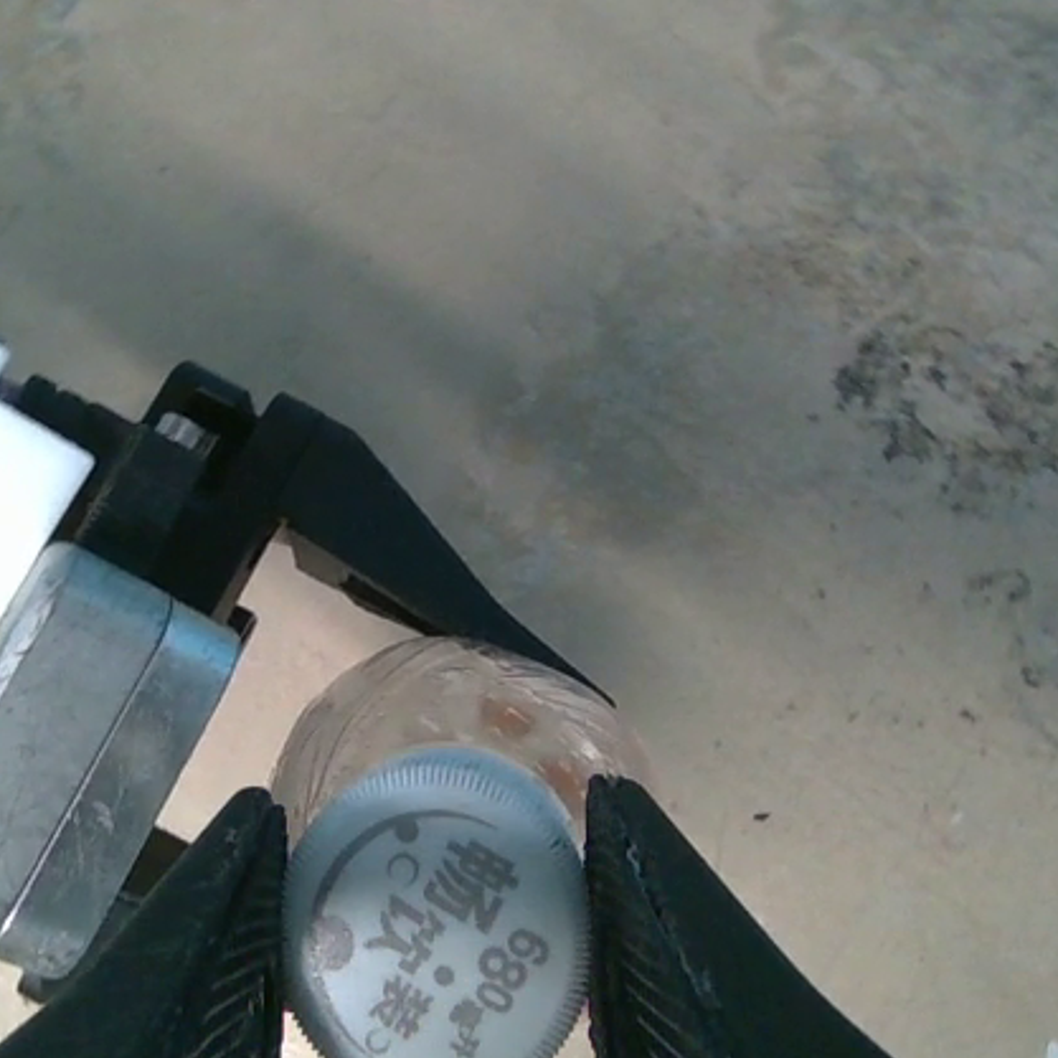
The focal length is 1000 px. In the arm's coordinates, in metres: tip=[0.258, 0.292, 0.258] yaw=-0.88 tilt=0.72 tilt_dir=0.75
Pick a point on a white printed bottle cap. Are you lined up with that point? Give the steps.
White printed bottle cap: at (437, 886)
Spot straight below the gripper: (439, 837)
Offset right in the picture ≈ 0.001 m
Offset up in the picture ≈ -0.002 m
Picture right, in the arm's axes = (cos(yaw), sin(yaw)) = (cos(-0.88), sin(-0.88)) = (0.637, -0.771)
Picture up, in the arm's axes = (-sin(yaw), cos(yaw)) = (0.771, 0.637)
Move = offset right · picture right + offset up · picture up = 0.001 · (0.637, -0.771) + (-0.002) · (0.771, 0.637) = (-0.001, -0.002) m
New position = tip + move = (0.258, 0.292) + (-0.001, -0.002) = (0.257, 0.290) m
Length of the move = √((-0.001)² + (-0.002)²) = 0.002 m
Lined up (within 0.02 m)? 0.002 < 0.02, so yes
